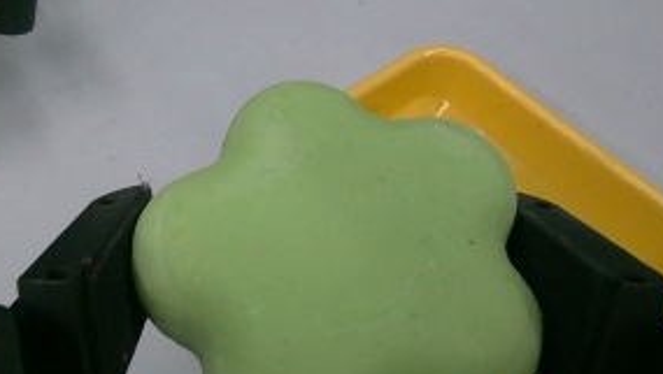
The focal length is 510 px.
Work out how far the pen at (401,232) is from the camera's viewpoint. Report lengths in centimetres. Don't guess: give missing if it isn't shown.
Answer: missing
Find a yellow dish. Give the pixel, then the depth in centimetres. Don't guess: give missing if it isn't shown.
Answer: (585,187), 19.0cm
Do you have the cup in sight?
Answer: no
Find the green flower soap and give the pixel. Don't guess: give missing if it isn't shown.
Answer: (338,277)
